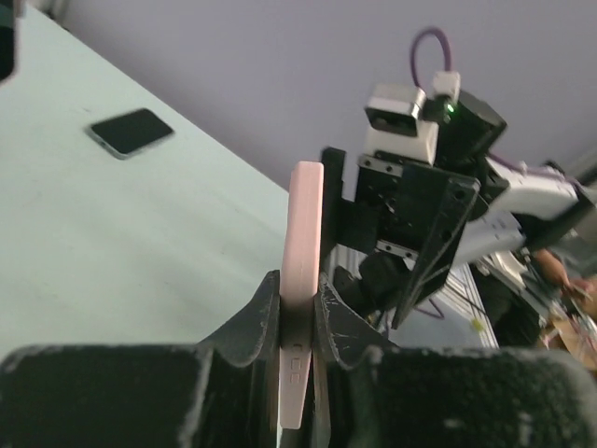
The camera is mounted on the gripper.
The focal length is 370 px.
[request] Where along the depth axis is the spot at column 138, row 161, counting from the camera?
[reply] Approximately 58.5 centimetres.
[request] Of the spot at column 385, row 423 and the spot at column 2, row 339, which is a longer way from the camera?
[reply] The spot at column 2, row 339 is farther.
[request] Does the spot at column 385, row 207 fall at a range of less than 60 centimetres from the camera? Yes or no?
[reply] yes
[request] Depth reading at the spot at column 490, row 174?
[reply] 41.8 centimetres, roughly.
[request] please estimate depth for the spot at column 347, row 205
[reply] It's about 35.0 centimetres away.
